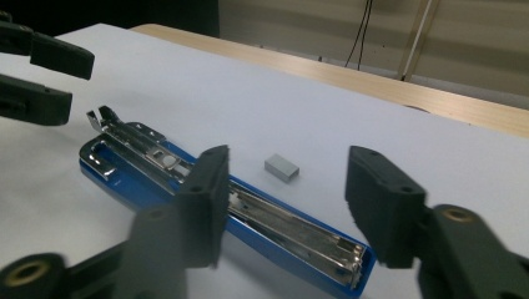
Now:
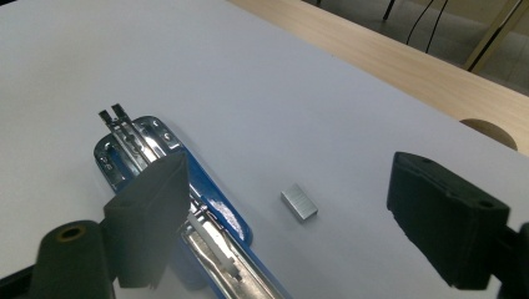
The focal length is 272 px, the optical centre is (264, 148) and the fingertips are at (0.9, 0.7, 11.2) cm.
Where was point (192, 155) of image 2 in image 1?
[177, 145]
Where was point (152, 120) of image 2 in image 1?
[135, 124]
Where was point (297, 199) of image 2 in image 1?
[279, 164]
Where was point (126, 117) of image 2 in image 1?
[114, 119]
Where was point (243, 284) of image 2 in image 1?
[250, 210]
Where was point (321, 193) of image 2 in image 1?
[298, 159]
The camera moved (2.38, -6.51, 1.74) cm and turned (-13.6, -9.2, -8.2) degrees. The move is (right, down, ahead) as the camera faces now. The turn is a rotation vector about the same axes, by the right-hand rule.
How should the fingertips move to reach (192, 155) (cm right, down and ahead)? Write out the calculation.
Same point in image 1: (177, 145)
Lens distortion: small
Corrected for the turn = (177, 145) rotated by (13.6, 9.2, 8.2) degrees = (227, 71)
Disparity in y = 71 − 155 = -84 px
Pixels from centre = 71 − 148 = -77 px
Depth = (focal length × move down − pixels from centre × move ahead) ÷ disparity = (272 × (-6.51) − (-77) × 1.74) ÷ (-84) = (-1770.72 − (-133.98)) ÷ (-84) = -1636.74 ÷ (-84) = 19.5 cm
Right of the camera = (x − centre x) × depth ÷ focal length = (192 − 264) × 19.5 ÷ 272 = -5.2 cm
Down from the camera = (y − centre y) × depth ÷ focal length = (155 − 148) × 19.5 ÷ 272 = 0.5 cm
Offset = (right, down, depth) − fingertips = (-5.2, 0.5, 19.5) − (0.9, 0.7, 11.2) = (-6.1, -0.2, 8.3) cm
Would the fingertips close on that exact spot? no
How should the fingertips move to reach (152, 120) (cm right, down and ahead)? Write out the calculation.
Same point in image 1: (135, 124)
Lens distortion: small
Corrected for the turn = (135, 124) rotated by (13.6, 9.2, 8.2) degrees = (189, 44)
Disparity in y = 44 − 120 = -76 px
Pixels from centre = 44 − 148 = -104 px
Depth = (focal length × move down − pixels from centre × move ahead) ÷ disparity = (272 × (-6.51) − (-104) × 1.74) ÷ (-76) = (-1770.72 − (-180.96)) ÷ (-76) = -1589.76 ÷ (-76) = 20.9 cm
Right of the camera = (x − centre x) × depth ÷ focal length = (152 − 264) × 20.9 ÷ 272 = -8.6 cm
Down from the camera = (y − centre y) × depth ÷ focal length = (120 − 148) × 20.9 ÷ 272 = -2.2 cm
Offset = (right, down, depth) − fingertips = (-8.6, -2.2, 20.9) − (0.9, 0.7, 11.2) = (-9.5, -2.9, 9.7) cm
Would the fingertips close on that exact spot? no
